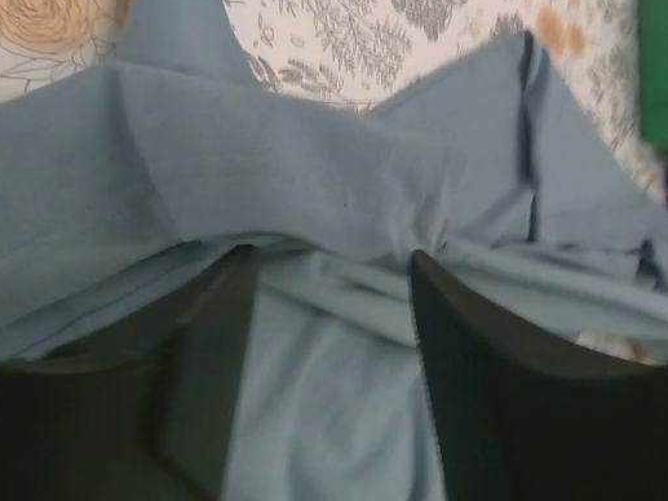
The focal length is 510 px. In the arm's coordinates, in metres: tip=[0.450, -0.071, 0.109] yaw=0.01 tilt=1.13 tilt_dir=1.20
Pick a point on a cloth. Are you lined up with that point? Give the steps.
Cloth: at (87, 194)
Going straight down, the gripper lands at: (205, 257)
Offset right in the picture ≈ -0.055 m
Offset up in the picture ≈ 0.020 m
Picture right, in the arm's axes = (cos(yaw), sin(yaw)) = (cos(0.01), sin(0.01)) = (1.000, 0.010)
Picture up, in the arm's axes = (-sin(yaw), cos(yaw)) = (-0.010, 1.000)
Move = offset right × picture right + offset up × picture up = -0.055 × (1.000, 0.010) + 0.020 × (-0.010, 1.000) = (-0.055, 0.019) m
New position = tip + move = (0.450, -0.071) + (-0.055, 0.019) = (0.395, -0.052) m
Length of the move = √((-0.055)² + 0.019²) = 0.058 m
Lined up (within 0.02 m)? 0.058 ≥ 0.02, so no
